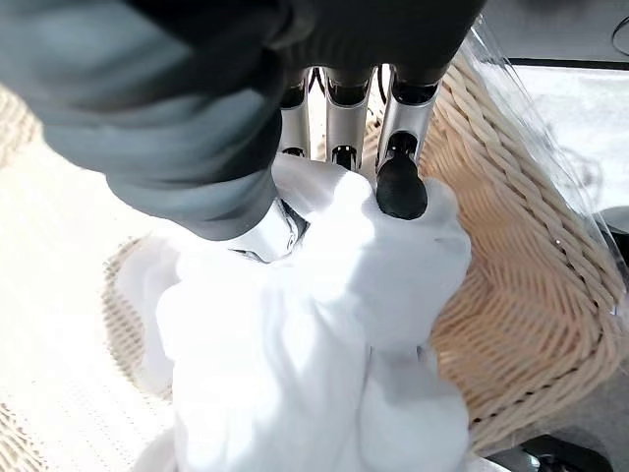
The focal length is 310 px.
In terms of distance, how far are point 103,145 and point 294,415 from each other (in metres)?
0.095

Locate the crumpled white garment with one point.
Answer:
[314,364]

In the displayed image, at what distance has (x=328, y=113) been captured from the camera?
0.135 metres

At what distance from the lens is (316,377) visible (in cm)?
10.7

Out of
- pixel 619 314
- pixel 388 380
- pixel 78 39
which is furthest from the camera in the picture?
pixel 619 314

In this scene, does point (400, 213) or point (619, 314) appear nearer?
point (400, 213)

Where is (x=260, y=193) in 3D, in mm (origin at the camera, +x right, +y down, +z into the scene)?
(-10, -15, 82)

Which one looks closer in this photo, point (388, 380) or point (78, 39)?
point (78, 39)

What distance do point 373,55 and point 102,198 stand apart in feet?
0.759

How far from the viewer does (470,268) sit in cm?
20.7

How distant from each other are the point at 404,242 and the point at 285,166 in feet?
0.159

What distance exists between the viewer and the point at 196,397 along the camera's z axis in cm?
11.1

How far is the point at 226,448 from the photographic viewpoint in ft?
0.340

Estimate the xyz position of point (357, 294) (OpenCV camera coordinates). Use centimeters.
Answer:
(2.0, 1.5, 10.8)

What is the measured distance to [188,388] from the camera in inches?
4.48

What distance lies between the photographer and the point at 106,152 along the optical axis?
0.198 feet

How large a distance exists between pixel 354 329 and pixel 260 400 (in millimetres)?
40

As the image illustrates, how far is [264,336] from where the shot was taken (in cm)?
11.0
